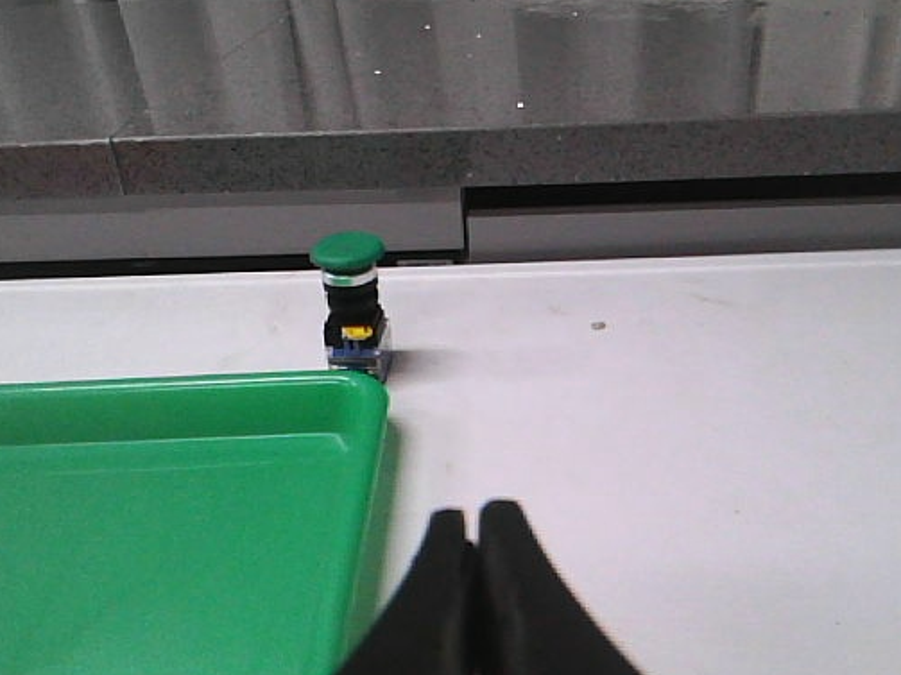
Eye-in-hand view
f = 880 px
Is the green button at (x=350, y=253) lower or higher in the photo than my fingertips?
Higher.
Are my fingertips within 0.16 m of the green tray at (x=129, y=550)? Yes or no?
No.
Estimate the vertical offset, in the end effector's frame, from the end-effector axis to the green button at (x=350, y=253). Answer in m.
0.049 m down.
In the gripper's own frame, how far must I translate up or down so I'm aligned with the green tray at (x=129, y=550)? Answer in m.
0.147 m down.
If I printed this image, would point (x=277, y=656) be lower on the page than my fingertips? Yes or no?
Yes.
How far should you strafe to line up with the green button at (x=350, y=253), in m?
0.066 m left.
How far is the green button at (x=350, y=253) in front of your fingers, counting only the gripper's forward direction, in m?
Roughly 0.337 m.
